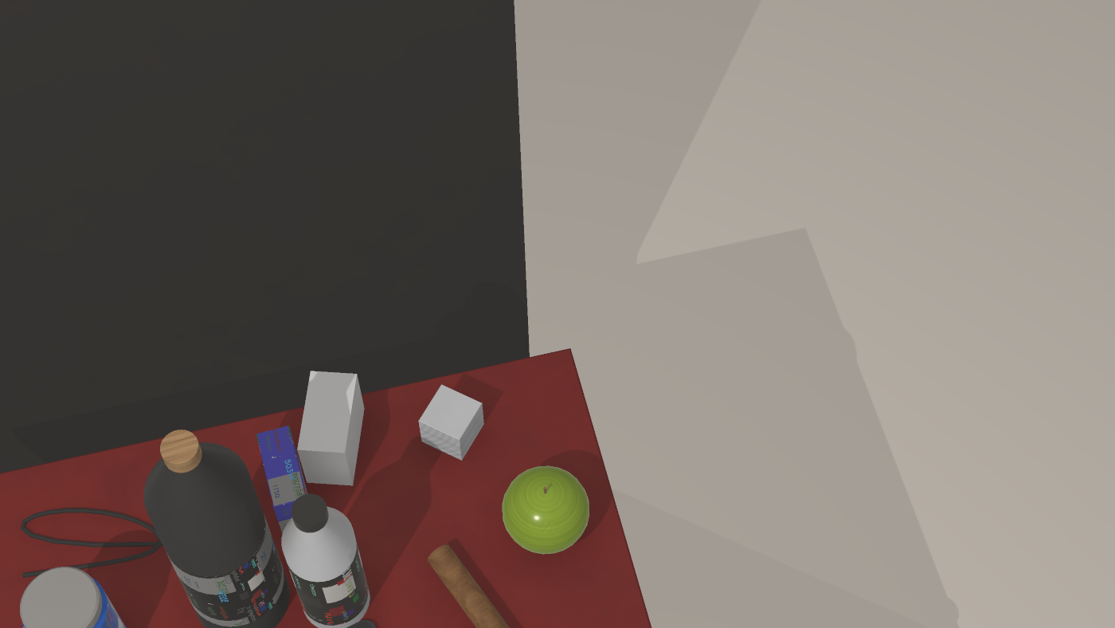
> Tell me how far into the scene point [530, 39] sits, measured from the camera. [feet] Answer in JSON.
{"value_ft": 9.9}
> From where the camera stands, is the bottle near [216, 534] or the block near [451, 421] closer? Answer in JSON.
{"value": "bottle"}
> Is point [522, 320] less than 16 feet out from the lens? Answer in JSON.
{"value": true}
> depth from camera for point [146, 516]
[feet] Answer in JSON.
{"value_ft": 5.6}
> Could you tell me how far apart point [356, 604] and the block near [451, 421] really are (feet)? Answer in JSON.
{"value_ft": 0.7}
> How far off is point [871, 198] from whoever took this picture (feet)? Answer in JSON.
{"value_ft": 9.3}
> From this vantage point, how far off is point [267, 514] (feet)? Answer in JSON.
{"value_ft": 5.6}
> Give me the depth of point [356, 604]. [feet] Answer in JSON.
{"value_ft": 5.3}
